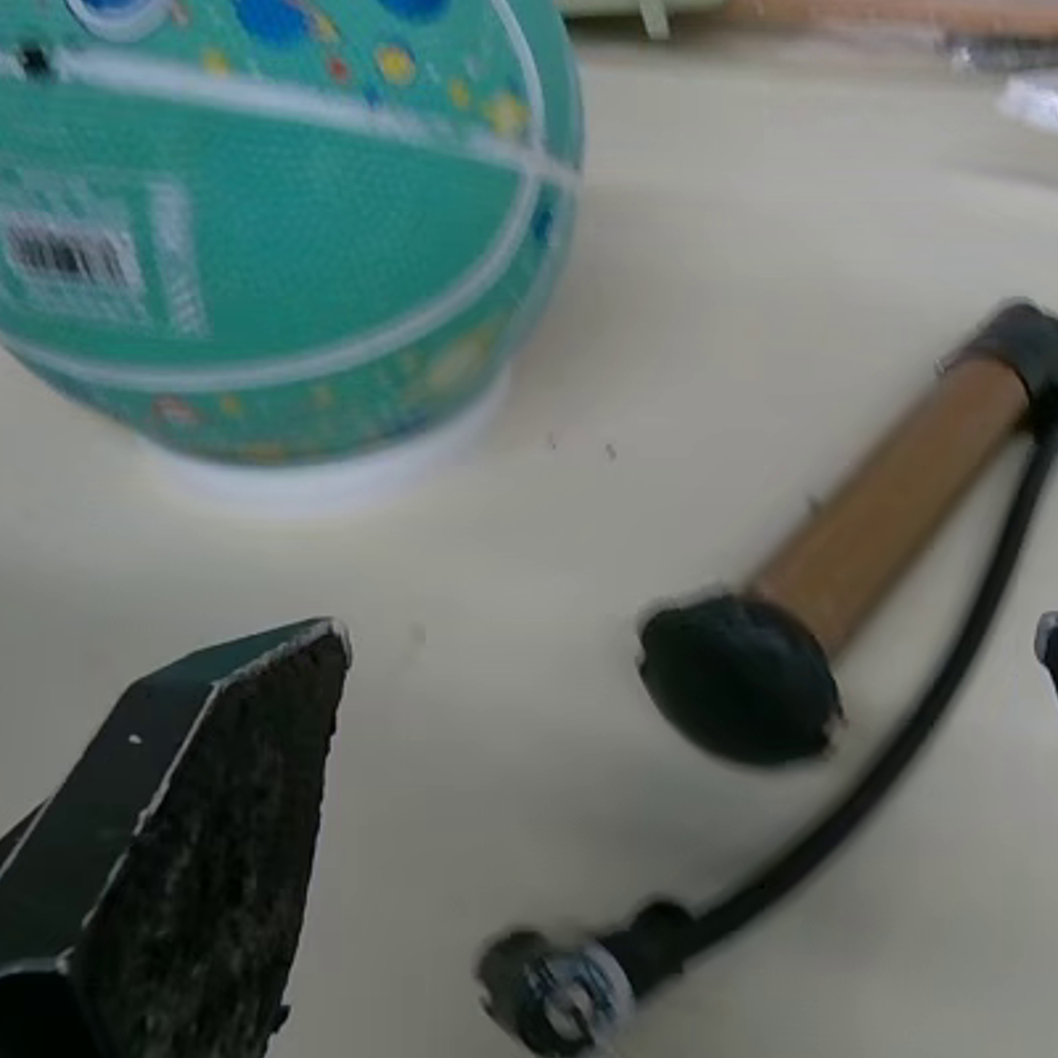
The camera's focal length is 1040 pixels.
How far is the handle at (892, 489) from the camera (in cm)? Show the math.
Real size: about 2.4 cm
Opposite edges: (863, 463), (936, 529)
Size in pixels = sqrt((936 - 863)^2 + (529 - 463)^2) = 98 px
Distance = focal length * real size / size in pixels = 1040 * 2.4 / 98 = 25.5 cm
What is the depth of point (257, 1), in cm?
20.5
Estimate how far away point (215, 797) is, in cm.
7.0
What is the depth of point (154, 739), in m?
0.068
